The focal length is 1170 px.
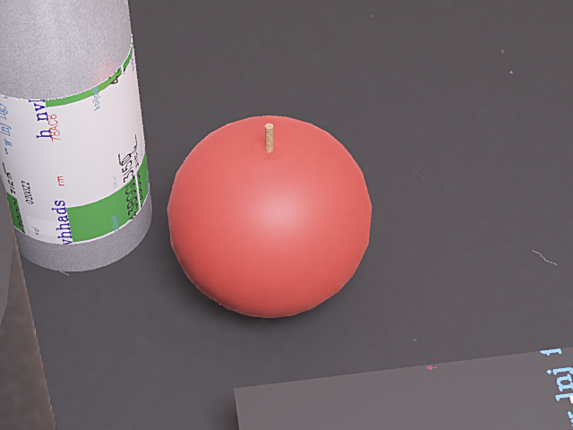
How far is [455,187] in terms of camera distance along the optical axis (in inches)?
17.29

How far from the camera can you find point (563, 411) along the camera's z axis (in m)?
0.342

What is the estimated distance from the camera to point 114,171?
1.260ft

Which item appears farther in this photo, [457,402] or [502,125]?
[502,125]

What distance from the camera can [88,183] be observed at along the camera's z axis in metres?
0.380

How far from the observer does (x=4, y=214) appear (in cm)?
27.4

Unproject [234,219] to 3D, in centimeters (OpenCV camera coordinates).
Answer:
(-1.6, 0.2, 35.6)

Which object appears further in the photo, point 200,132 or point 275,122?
point 200,132

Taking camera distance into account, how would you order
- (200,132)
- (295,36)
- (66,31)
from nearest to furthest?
(66,31), (200,132), (295,36)

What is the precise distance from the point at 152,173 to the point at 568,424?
185 mm

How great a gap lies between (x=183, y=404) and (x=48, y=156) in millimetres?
90

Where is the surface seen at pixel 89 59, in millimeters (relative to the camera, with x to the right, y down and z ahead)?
(-59, -46, 346)

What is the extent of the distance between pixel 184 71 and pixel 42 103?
0.137 m

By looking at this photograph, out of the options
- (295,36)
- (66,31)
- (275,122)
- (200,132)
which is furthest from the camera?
(295,36)

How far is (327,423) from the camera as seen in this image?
0.339 m

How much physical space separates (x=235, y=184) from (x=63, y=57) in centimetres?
6.4

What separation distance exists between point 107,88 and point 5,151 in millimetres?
41

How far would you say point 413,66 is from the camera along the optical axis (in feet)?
1.591

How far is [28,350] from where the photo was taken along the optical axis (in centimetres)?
28.6

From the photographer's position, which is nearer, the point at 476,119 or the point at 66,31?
the point at 66,31

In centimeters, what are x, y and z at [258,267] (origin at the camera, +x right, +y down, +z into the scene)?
(-0.9, 1.6, 35.8)

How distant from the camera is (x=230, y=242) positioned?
1.171 ft

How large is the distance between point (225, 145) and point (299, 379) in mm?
80
